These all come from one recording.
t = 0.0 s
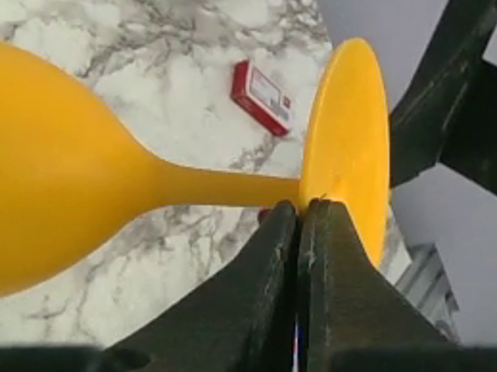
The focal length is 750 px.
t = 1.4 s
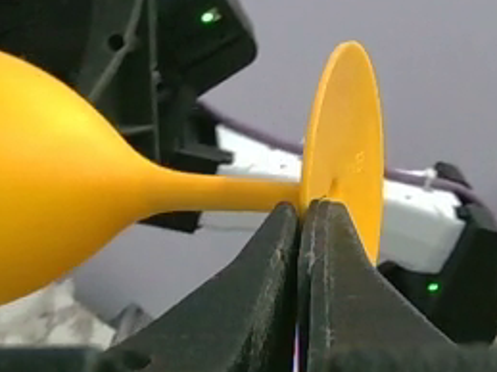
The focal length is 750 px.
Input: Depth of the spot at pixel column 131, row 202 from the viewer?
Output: 0.192 m.
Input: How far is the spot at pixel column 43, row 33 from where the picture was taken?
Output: 0.356 m.
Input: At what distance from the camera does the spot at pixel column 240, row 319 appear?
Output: 0.089 m.
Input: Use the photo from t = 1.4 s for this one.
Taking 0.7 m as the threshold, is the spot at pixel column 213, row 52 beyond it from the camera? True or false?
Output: False.
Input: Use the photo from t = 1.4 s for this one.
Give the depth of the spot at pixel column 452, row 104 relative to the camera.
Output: 0.885 m.
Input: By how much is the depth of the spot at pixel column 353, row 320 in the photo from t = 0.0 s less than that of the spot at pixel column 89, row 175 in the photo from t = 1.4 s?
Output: 0.102 m.
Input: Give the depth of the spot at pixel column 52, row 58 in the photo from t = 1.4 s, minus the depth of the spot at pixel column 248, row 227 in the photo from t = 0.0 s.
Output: -0.262 m.
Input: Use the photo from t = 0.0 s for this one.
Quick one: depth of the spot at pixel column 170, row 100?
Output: 0.572 m.
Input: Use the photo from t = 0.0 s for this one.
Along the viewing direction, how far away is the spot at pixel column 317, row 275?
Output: 0.103 m.
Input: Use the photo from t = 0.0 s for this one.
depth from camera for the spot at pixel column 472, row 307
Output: 0.894 m.
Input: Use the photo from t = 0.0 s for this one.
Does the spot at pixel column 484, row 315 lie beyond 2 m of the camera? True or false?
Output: False.
